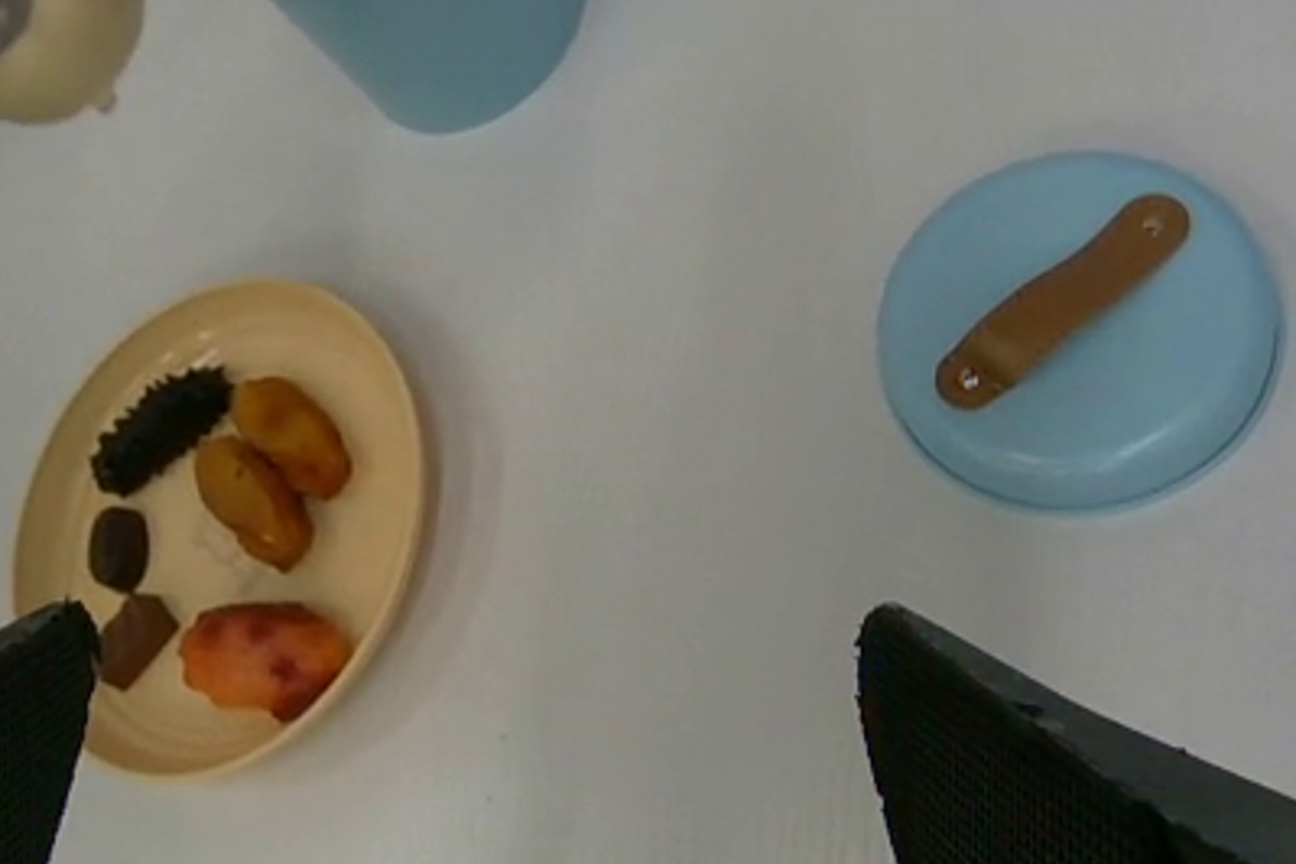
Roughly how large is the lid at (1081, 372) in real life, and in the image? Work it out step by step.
True span ≈ 10.5 cm
Endpoints: (1081, 154), (1081, 508)
Apparent span = 508 − 154 = 354 px
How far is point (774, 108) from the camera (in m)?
0.45
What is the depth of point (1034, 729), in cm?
10.3
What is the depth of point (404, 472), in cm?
46.3
